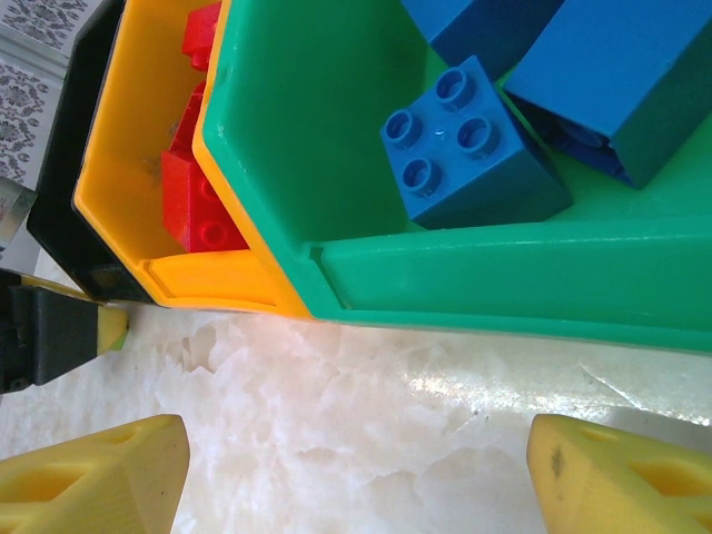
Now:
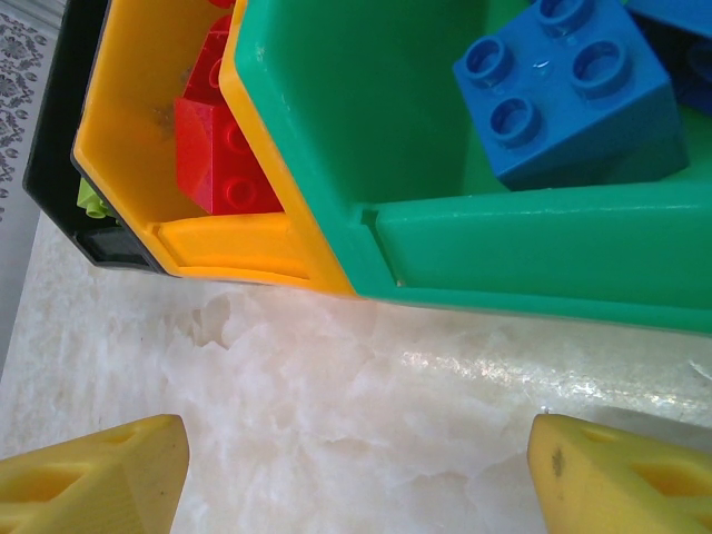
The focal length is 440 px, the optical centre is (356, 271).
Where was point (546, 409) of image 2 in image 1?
[477, 411]
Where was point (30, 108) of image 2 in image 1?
[32, 151]
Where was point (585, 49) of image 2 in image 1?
[465, 123]
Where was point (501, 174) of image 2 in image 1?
[413, 217]
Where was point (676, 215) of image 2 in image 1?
[521, 248]
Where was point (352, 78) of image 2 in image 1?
[300, 142]
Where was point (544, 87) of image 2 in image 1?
[443, 149]
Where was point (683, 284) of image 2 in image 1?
[538, 299]
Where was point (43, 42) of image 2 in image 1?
[45, 90]
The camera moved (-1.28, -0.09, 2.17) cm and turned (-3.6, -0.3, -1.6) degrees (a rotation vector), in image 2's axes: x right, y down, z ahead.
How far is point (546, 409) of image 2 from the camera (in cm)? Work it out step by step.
Match in image 1: (477, 411)
Lens distortion: small
With the camera's turn undone = (477, 411) rotated by (3.6, 0.3, 1.6) degrees = (474, 385)
Shift in x = 474 − 546 = -72 px
Pixels from centre = 474 − 356 = 118 px
Depth = (focal length × move right − pixels from centre × move ahead) / shift = (440 × (-1.28) − 118 × 2.17) / (-72) = (-563.2 − 256.06) / (-72) = -819.26 / (-72) = 11.4 cm
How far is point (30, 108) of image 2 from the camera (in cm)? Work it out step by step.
Match in image 1: (32, 151)
Lens distortion: small
With the camera's turn undone = (32, 151) rotated by (3.6, 0.3, 1.6) degrees = (33, 112)
Shift in y = 112 − 108 = 4 px, too small to triangulate
Depth by eye ≈ 63.0 cm
